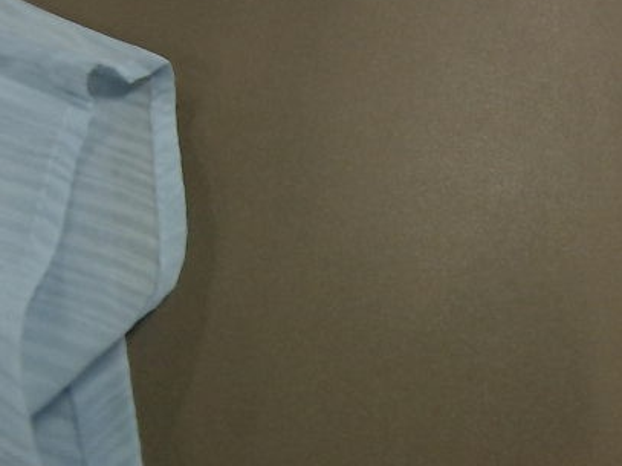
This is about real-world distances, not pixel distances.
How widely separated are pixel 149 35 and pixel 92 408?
10.5 cm

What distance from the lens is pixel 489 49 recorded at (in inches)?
8.72

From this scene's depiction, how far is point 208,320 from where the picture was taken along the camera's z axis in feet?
0.631

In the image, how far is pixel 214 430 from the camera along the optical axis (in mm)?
186

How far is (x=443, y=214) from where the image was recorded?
0.675 feet

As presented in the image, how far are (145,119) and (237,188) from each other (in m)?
0.031

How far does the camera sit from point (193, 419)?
186 millimetres

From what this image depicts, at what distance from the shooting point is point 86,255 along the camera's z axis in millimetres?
192

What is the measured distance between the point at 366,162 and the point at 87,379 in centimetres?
9.5

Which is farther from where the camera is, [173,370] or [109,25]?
[109,25]

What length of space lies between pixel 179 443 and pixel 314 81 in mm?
108

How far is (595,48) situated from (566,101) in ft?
0.077

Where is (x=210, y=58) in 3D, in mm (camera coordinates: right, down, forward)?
(-30, -51, 210)

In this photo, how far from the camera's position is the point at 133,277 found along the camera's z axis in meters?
0.191

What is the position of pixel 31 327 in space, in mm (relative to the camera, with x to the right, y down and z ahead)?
(-71, 24, 187)

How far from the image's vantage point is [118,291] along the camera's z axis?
190 mm

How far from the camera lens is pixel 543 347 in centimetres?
19.8

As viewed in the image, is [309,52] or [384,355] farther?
[309,52]

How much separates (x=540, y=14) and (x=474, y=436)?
0.447 feet

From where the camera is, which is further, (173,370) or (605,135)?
(605,135)

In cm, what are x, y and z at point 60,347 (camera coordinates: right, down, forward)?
(-6.3, 2.9, 18.6)
